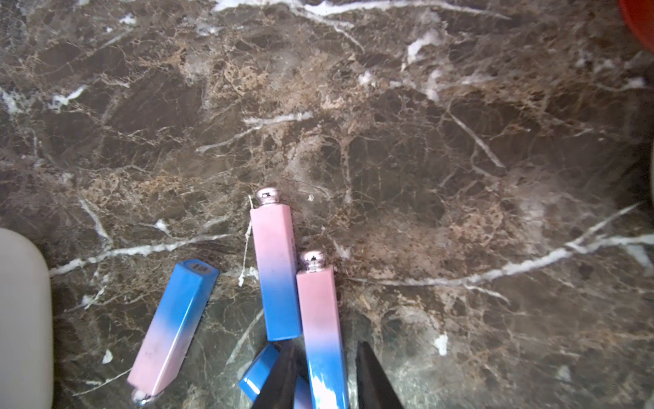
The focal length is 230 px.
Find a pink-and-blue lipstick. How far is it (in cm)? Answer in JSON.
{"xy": [169, 335], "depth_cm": 13.2}
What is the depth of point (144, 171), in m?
0.160
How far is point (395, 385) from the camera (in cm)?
13.8
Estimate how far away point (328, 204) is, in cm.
14.8
